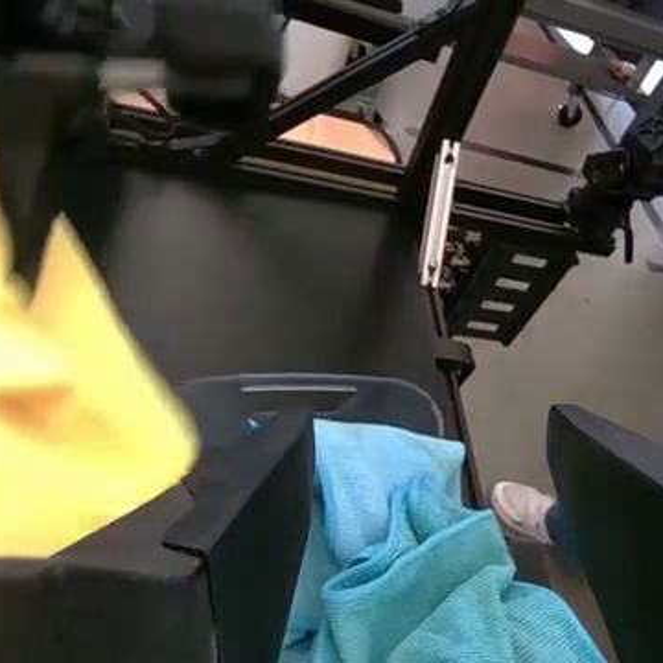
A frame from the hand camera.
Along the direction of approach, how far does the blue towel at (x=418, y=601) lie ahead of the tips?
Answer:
Around 11.9 cm to go.
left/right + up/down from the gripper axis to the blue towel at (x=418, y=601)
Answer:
Go 0.9 cm right and 15.2 cm down.
